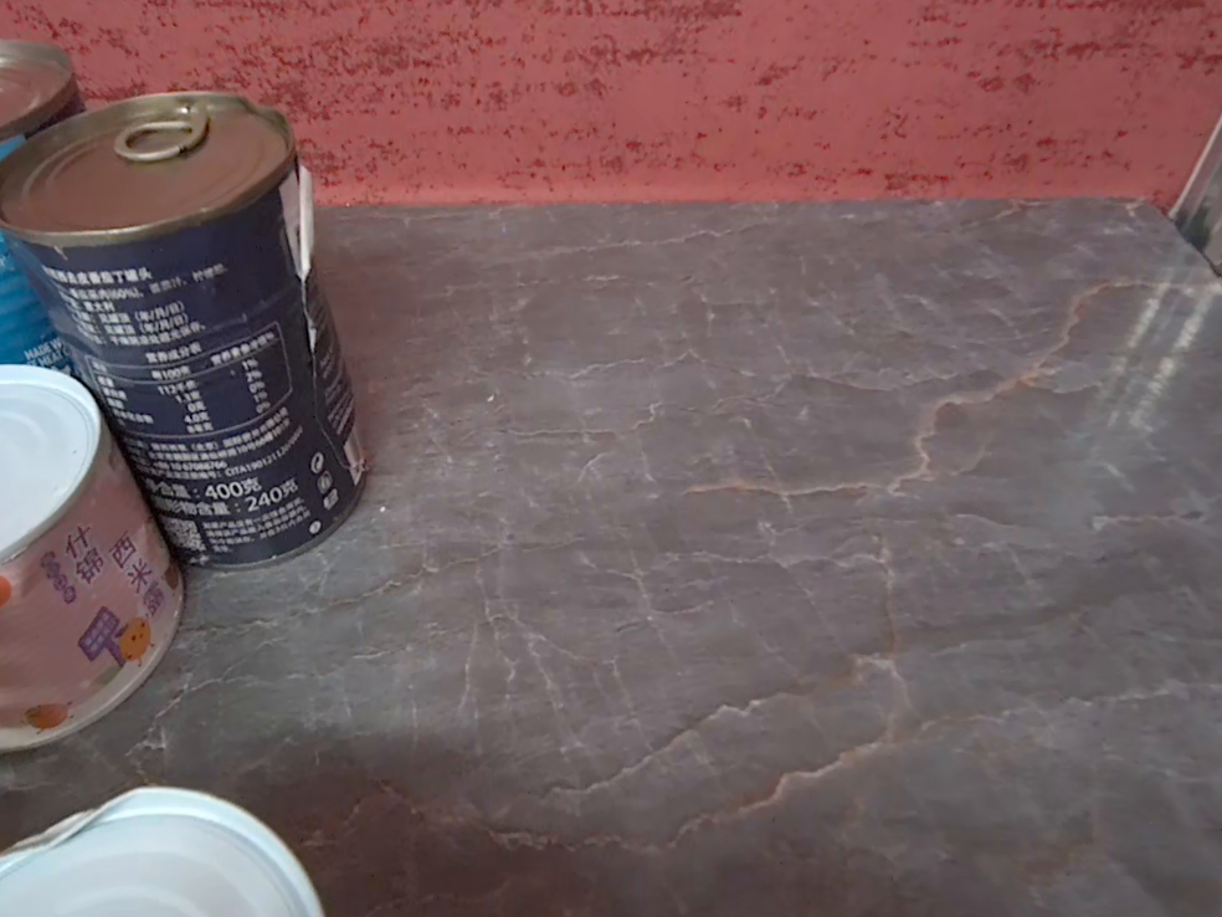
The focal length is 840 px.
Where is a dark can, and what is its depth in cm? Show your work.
Location: (152, 204)
Edges: (89, 385), (311, 264)
Apparent size = √((311 − 89)² + (385 − 264)²) = 253 px
Actual size ≈ 6.3 cm
Depth = focal length × actual size ÷ apparent size = 840 × 6.3 ÷ 253 = 20.9 cm
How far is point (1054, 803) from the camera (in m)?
0.200
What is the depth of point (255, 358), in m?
0.217
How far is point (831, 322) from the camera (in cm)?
33.4
